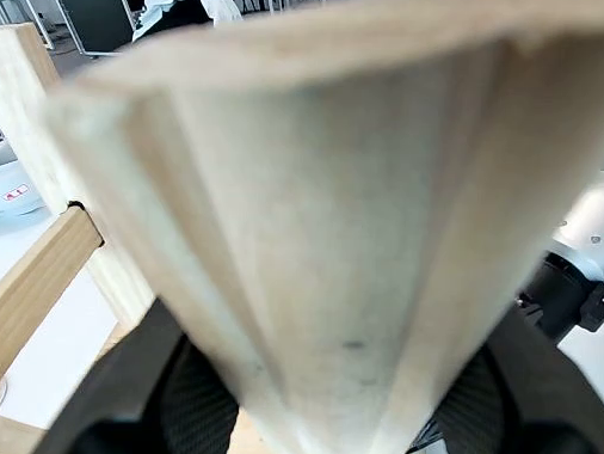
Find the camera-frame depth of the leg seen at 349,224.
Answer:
4.4 cm.
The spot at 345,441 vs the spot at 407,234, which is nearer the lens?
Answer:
The spot at 407,234.
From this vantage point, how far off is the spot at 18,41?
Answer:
15.8 cm.
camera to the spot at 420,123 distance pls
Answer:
3.7 cm.
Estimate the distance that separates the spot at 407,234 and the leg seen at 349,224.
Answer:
0.8 cm.
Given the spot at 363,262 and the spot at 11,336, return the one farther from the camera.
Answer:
The spot at 11,336.
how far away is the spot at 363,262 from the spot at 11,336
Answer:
16.3 cm.
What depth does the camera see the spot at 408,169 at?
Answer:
4.0 cm.
